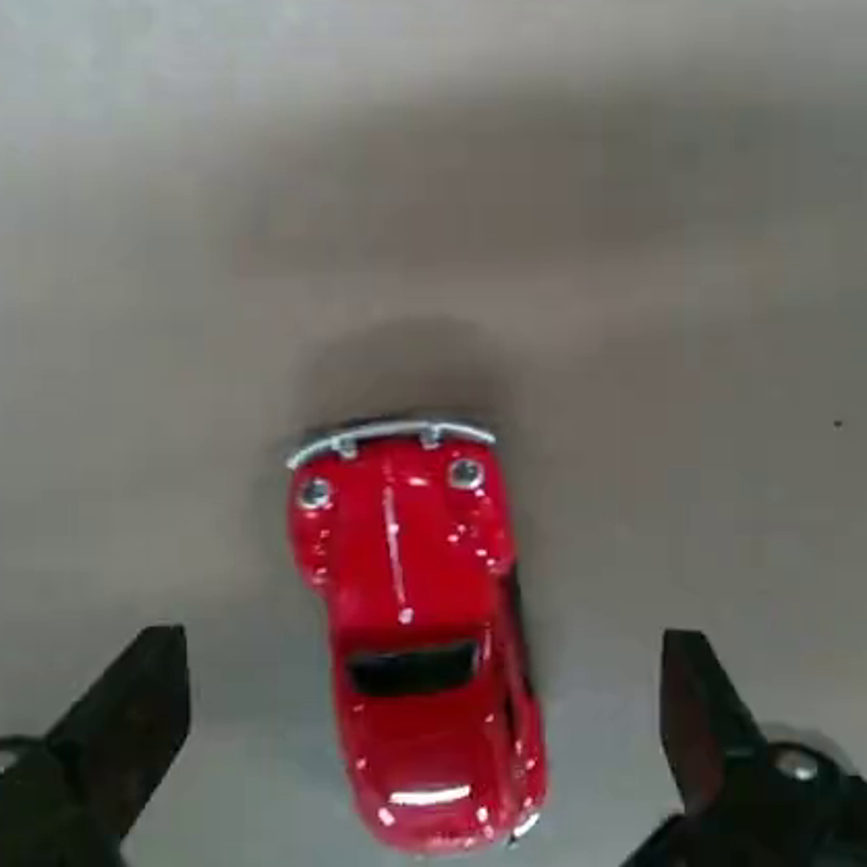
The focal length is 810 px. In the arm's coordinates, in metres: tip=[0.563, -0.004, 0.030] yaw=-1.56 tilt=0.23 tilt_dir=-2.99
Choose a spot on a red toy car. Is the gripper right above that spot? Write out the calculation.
Red toy car: at (413, 633)
Spot straight below the gripper: (430, 637)
Gap right in the picture: about -0.003 m
Gap up in the picture: about 0.000 m
Picture right, in the arm's axes = (cos(yaw), sin(yaw)) = (cos(-1.56), sin(-1.56)) = (0.011, -1.000)
Picture up, in the arm's axes = (-sin(yaw), cos(yaw)) = (1.000, 0.011)
Move = gap right * picture right + gap up * picture up = -0.003 * (0.011, -1.000) + 0.000 * (1.000, 0.011) = (0.000, 0.003) m
Goal = tip + move = (0.563, -0.004) + (0.000, 0.003) = (0.563, -0.001) m
Distance to move = sqrt(0.000^2 + 0.003^2) = 0.003 m
Lined up (within 0.02 m)? 0.003 < 0.02, so yes
